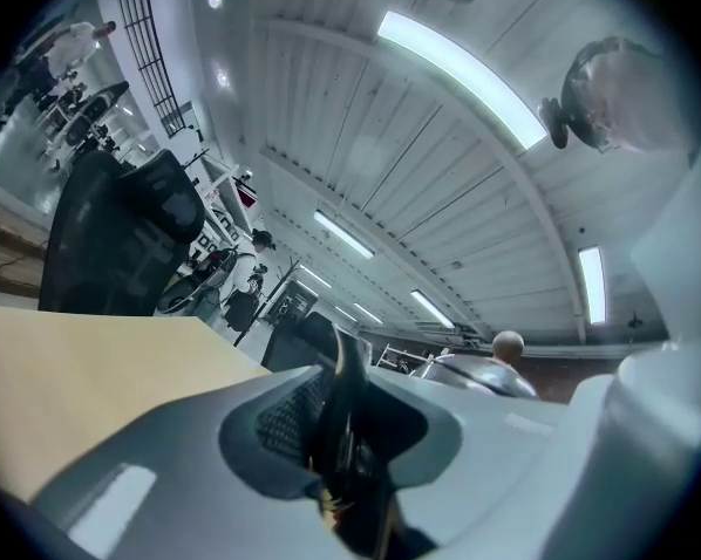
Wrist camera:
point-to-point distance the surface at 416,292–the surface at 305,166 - 2.01 m.
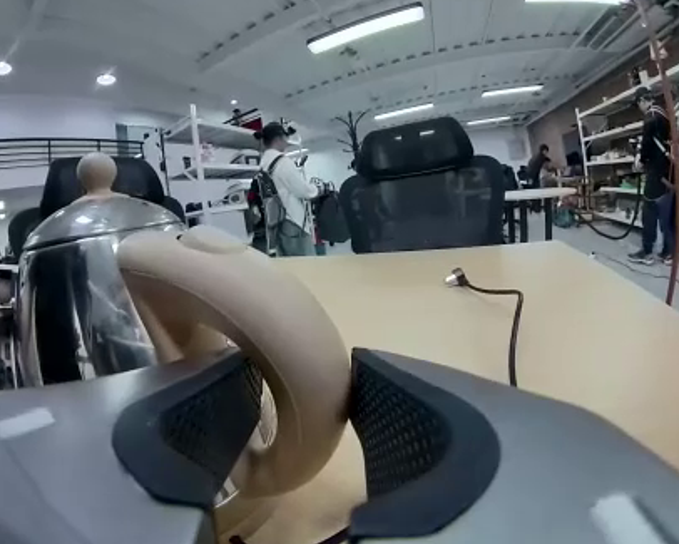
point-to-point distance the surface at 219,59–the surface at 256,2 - 0.61 m.
